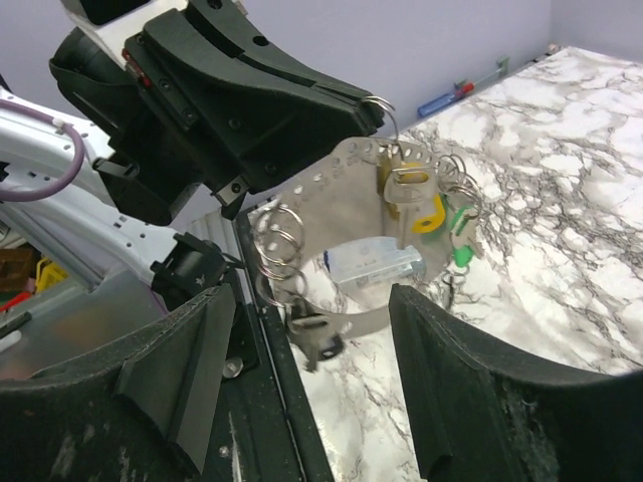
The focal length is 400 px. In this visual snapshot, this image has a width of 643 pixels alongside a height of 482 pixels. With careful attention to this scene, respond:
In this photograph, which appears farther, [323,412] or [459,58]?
[459,58]

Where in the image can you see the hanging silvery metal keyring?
[337,206]

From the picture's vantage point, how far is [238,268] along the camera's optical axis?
0.639m

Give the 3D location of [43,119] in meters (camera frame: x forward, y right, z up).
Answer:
(0.358, -0.259, 0.114)

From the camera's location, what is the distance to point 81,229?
45.0 cm

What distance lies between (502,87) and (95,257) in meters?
0.842

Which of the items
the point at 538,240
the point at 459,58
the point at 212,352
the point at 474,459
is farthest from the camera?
the point at 459,58

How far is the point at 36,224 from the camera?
0.670 metres

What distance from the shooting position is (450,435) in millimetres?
80

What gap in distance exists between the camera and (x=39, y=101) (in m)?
0.574

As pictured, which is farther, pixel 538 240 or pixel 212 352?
pixel 538 240

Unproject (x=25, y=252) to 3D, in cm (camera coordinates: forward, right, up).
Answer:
(203.9, -156.7, -4.5)

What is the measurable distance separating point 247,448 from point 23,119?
39.7cm

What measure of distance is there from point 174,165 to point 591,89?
0.681 meters

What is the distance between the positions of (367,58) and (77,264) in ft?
2.159

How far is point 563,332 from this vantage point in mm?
398

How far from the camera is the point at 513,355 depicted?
0.258 feet

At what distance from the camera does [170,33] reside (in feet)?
0.621
